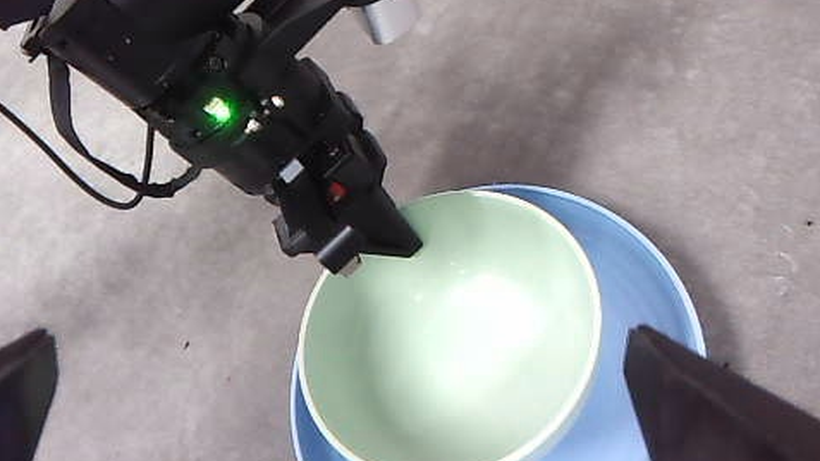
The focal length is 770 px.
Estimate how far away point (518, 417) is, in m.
0.345
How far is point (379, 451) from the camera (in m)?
0.341
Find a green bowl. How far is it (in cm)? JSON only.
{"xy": [447, 358], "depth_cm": 37.6}
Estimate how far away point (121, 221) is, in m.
0.574
